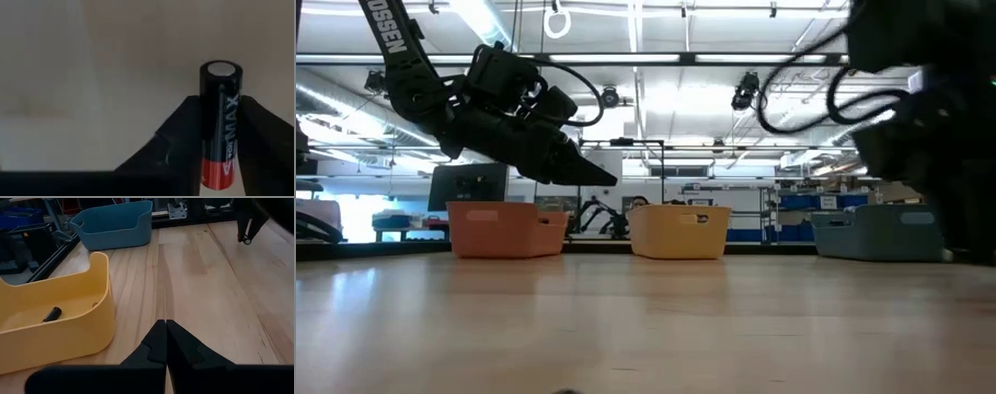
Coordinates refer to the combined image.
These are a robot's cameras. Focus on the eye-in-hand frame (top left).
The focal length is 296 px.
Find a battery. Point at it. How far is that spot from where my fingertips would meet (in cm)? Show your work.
Where the fingertips would meet: pixel (215, 108), depth ≈ 10.9 cm
Battery: pixel (220, 123), depth ≈ 9.2 cm
Ahead = object depth - fingertip depth = 9.2 - 10.9 = -1.7 cm
Right of the fingertips ≈ 0.0 cm
Down from the fingertips ≈ 0.2 cm
Straight-line distance = √(ahead² + right² + down²) = √((-1.7)² + 0.0² + 0.2²) = 1.7 cm
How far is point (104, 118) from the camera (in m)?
0.119
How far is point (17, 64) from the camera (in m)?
0.109
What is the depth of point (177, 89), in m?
0.117
